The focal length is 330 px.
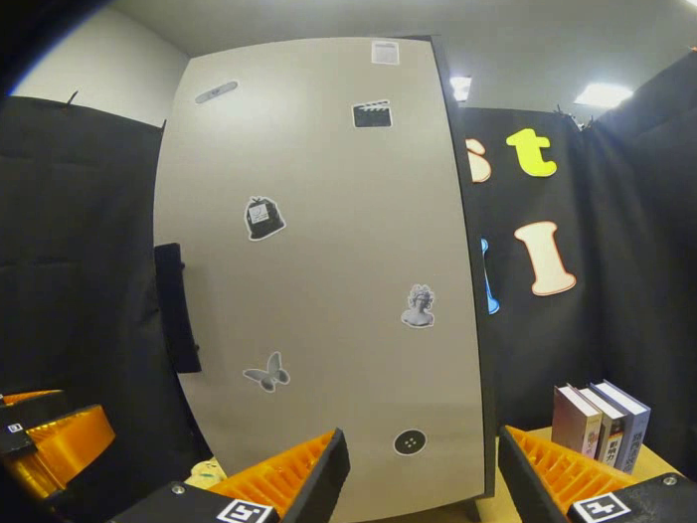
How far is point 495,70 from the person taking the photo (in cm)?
221.2

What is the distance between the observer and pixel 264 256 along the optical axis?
316 millimetres

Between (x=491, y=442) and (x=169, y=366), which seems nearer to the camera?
(x=491, y=442)

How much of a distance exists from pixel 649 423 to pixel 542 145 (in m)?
1.310

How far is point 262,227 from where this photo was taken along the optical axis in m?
0.317

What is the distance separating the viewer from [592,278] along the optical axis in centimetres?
87.5

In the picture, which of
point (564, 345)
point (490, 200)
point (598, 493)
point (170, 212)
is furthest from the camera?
point (490, 200)

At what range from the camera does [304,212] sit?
1.062ft

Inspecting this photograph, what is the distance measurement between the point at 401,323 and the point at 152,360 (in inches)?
30.52

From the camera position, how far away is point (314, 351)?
1.039 ft

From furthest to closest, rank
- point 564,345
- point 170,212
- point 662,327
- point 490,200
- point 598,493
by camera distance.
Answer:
point 490,200 > point 564,345 > point 662,327 > point 170,212 > point 598,493

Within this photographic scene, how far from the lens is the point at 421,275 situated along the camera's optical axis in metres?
0.337

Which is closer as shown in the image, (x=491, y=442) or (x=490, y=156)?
(x=491, y=442)

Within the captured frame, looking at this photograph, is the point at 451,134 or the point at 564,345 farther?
the point at 564,345

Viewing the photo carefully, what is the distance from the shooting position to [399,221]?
0.338m

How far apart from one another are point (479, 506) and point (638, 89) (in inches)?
58.22

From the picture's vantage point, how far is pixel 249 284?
0.312m

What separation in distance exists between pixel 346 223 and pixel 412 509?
44.6 cm

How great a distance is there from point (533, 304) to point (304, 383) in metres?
0.891

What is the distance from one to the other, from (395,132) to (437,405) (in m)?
0.369

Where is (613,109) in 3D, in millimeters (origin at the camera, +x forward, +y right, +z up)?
(763, 951, 724)

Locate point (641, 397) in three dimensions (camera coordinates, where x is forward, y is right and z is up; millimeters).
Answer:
(571, 884, -468)

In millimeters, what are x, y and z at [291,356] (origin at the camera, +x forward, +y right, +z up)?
(313, -62, -109)
